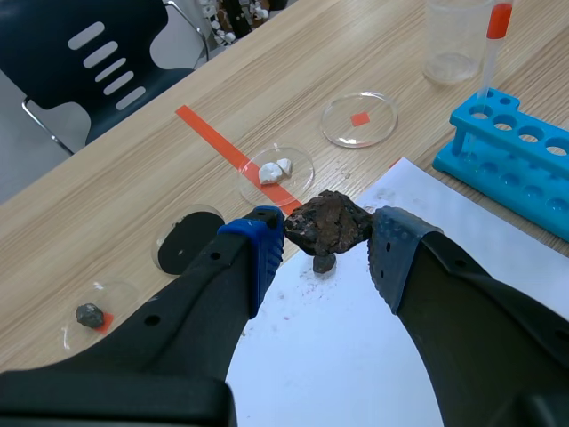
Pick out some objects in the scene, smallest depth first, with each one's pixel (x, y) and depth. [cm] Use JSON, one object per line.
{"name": "small dark stone", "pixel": [330, 222], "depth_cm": 14.2}
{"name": "test tube", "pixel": [497, 29], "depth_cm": 25.7}
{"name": "white paper sheet", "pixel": [328, 350], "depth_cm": 30.0}
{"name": "small dark stone", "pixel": [321, 264], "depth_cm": 33.0}
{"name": "blue test tube rack", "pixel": [518, 160], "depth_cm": 34.0}
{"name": "small dark stone", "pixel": [89, 315], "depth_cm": 35.4}
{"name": "orange tape strip", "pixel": [108, 318], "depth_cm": 36.8}
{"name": "clear petri dish", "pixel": [117, 298], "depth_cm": 38.0}
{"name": "clear plastic cup", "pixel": [456, 29], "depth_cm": 38.8}
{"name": "clear petri dish", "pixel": [291, 189], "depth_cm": 40.5}
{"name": "orange tape strip", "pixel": [276, 193], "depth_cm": 40.7}
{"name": "white stone", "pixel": [270, 173], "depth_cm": 40.9}
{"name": "white stone", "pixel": [285, 165], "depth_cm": 41.2}
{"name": "clear petri dish", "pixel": [365, 118], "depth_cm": 43.7}
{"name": "orange tape strip", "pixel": [359, 119], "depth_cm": 43.9}
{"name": "black chair", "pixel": [94, 55], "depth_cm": 97.9}

